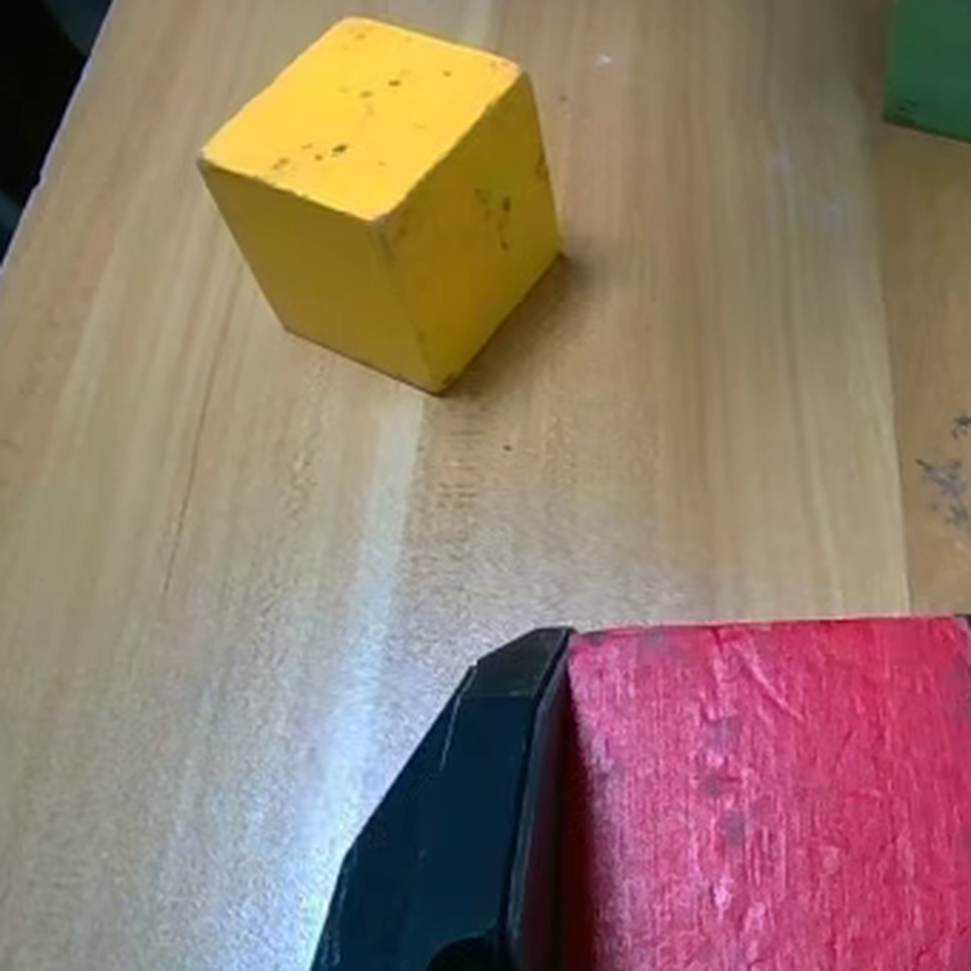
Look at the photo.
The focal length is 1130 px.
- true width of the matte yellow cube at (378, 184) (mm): 61
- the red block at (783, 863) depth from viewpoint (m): 0.103
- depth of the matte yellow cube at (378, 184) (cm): 17.2
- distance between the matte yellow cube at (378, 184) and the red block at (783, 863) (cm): 12.5
